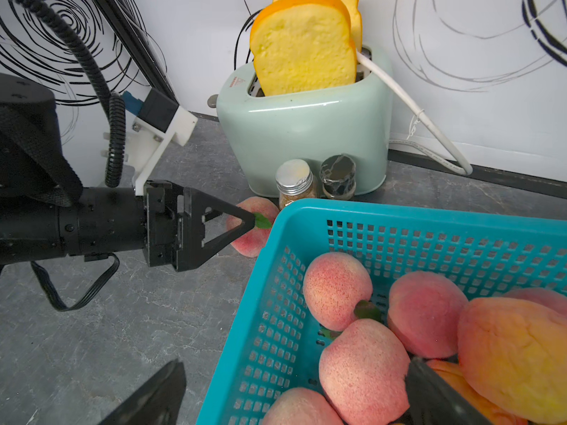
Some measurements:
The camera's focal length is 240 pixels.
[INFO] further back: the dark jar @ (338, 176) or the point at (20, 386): point at (20, 386)
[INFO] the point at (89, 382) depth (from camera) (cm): 32
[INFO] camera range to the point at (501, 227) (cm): 19
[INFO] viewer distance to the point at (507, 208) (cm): 30
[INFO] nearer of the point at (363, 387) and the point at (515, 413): point at (515, 413)
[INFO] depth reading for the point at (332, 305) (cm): 22
